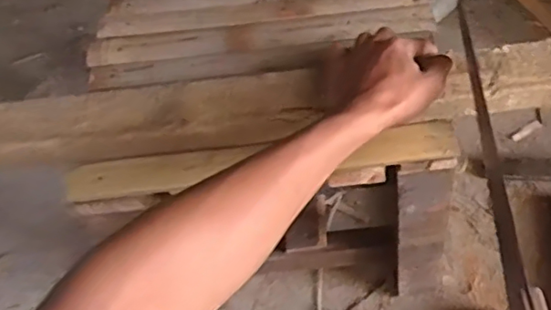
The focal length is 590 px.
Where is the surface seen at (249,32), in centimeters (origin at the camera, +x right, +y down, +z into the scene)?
(-2.6, -14.0, 66.7)

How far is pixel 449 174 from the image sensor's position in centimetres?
59.3

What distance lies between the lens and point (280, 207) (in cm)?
42.6

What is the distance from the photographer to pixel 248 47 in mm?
663

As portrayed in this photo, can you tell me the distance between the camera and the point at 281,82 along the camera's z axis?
0.570m

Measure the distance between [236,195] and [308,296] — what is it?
0.537 m

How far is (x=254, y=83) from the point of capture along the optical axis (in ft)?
1.886

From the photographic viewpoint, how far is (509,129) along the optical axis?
1000 millimetres

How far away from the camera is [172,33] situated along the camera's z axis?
68.4 cm

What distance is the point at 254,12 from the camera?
689 mm

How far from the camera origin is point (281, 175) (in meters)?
0.429

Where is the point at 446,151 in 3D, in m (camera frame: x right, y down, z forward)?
(0.169, -0.003, 0.557)

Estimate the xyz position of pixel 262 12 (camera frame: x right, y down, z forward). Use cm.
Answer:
(-1.2, -16.8, 68.5)

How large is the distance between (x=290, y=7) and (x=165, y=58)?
0.153 metres

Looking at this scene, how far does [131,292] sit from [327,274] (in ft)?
1.929
